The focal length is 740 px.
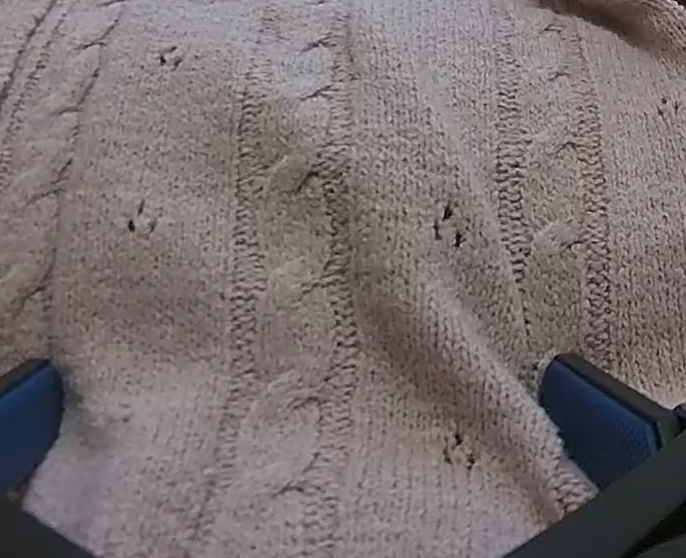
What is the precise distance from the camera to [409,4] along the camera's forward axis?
0.674 feet

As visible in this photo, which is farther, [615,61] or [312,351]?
[615,61]

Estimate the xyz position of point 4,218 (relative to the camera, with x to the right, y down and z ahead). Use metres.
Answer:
(-0.076, -0.012, 0.156)

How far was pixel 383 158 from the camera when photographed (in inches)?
6.15

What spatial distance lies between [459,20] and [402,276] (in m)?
0.094

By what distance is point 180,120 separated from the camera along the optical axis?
6.66 inches

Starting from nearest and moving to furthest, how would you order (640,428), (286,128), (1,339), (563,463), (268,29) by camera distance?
1. (640,428)
2. (563,463)
3. (1,339)
4. (286,128)
5. (268,29)

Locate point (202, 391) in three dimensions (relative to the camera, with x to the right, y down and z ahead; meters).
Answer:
(-0.026, 0.021, 0.138)

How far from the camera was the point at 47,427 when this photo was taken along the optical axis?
4.98 inches

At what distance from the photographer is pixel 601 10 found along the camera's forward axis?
0.211 metres

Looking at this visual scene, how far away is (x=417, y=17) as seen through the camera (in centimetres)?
19.8

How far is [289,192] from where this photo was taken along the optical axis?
0.520ft

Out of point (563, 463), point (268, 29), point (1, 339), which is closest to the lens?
point (563, 463)

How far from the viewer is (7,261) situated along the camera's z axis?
15.1cm

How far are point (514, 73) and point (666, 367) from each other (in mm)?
87

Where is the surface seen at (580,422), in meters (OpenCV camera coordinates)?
(0.040, 0.025, 0.121)

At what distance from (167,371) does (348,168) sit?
5.6 cm

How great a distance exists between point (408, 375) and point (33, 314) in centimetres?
7.8

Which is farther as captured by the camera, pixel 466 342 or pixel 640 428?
pixel 466 342

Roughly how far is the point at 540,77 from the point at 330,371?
0.098 metres

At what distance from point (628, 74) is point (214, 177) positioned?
116mm

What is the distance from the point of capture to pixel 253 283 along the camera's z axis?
15.0 centimetres

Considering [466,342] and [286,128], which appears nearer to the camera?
[466,342]
